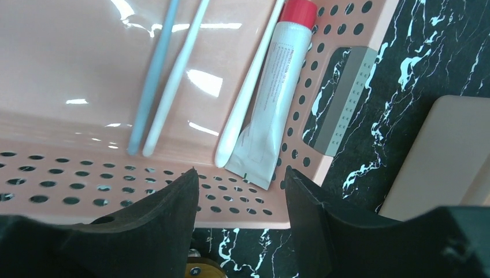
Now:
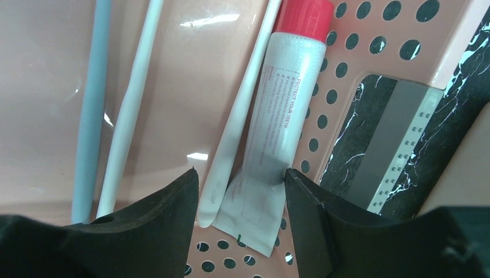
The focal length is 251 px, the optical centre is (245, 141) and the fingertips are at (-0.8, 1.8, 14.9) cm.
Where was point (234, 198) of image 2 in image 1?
[244, 142]
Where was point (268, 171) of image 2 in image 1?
[270, 116]
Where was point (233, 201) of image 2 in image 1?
[243, 145]
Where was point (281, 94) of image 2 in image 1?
[281, 60]
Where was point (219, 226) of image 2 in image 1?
[230, 168]
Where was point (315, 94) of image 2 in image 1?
[304, 66]
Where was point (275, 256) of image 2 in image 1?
[272, 188]
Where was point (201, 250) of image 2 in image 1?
[217, 179]
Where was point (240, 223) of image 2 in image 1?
[246, 163]
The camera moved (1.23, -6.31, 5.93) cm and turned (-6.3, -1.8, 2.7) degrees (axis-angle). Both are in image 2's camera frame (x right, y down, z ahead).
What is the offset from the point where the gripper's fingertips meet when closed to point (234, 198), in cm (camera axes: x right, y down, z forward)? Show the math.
Match in image 1: (244, 142)
Lens distortion: small
Without the rotation = (244, 142) rotated by (6.3, 1.8, -2.7) degrees = (251, 114)
Disparity in y = 114 - 198 = -84 px
Pixels from centre = 114 - 141 = -27 px
Depth = (focal length × move down - pixels from centre × move ahead) / disparity = (251 × (-6.31) - (-27) × 5.93) / (-84) = (-1583.81 - (-160.11)) / (-84) = -1423.7 / (-84) = 16.9 cm
Right of the camera = (x - centre x) × depth / focal length = (234 - 245) × 16.9 / 251 = -0.7 cm
Down from the camera = (y - centre y) × depth / focal length = (198 - 141) × 16.9 / 251 = 3.8 cm
Offset = (right, down, depth) - fingertips = (-0.7, 3.8, 16.9) - (-0.8, 1.8, 14.9) = (0.1, 2.0, 2.0) cm
Would closing now pinch that exact spot? no
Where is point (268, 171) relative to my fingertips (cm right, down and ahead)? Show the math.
Match in image 1: (270, 116)
Lens distortion: small
Without the rotation = (270, 116) rotated by (6.3, 1.8, -2.7) degrees = (277, 86)
Disparity in y = 86 - 171 = -85 px
Pixels from centre = 86 - 141 = -55 px
Depth = (focal length × move down - pixels from centre × move ahead) / disparity = (251 × (-6.31) - (-55) × 5.93) / (-85) = (-1583.81 - (-326.15)) / (-85) = -1257.66 / (-85) = 14.8 cm
Right of the camera = (x - centre x) × depth / focal length = (268 - 245) × 14.8 / 251 = 1.4 cm
Down from the camera = (y - centre y) × depth / focal length = (171 - 141) × 14.8 / 251 = 1.8 cm
Offset = (right, down, depth) - fingertips = (1.4, 1.8, 14.8) - (-0.8, 1.8, 14.9) = (2.2, 0.0, -0.1) cm
Would closing now pinch that exact spot? maybe
